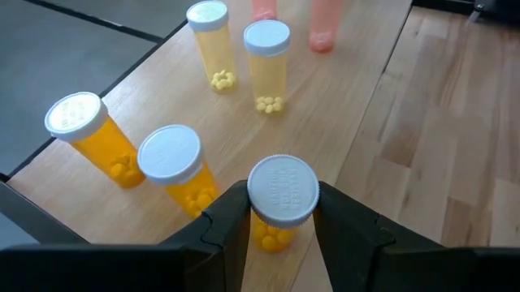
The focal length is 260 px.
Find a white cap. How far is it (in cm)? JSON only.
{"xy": [282, 179], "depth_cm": 9.6}
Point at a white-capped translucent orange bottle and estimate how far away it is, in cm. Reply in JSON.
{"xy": [206, 15], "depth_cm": 16.1}
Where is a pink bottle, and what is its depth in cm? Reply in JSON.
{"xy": [326, 16], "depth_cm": 20.4}
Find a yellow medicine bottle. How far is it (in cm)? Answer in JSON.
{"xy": [171, 155], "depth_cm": 10.6}
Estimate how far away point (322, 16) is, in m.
0.205
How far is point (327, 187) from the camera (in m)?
0.098
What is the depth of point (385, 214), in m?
0.290
